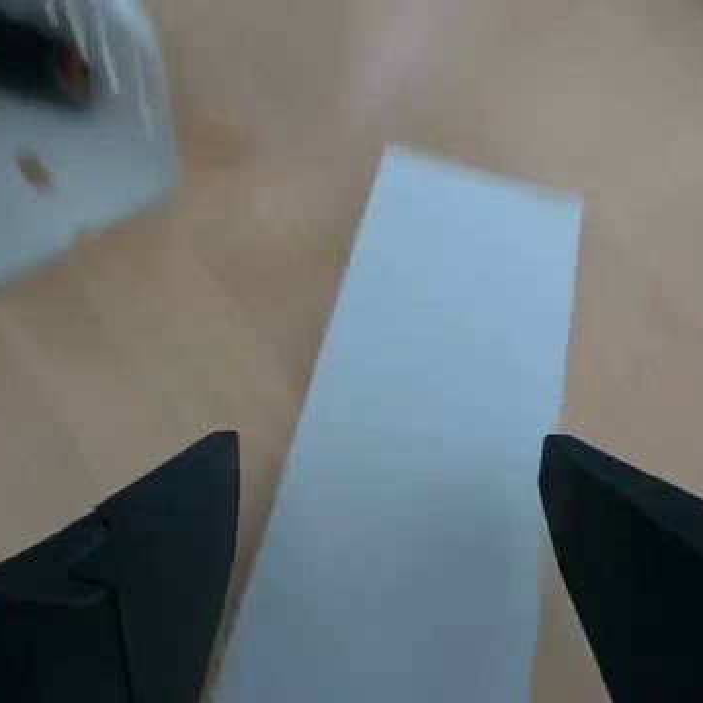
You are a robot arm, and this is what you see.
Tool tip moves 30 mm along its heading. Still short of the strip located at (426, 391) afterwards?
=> yes
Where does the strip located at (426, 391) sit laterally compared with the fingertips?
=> Roughly 15 mm right for the strip located at (426, 391).
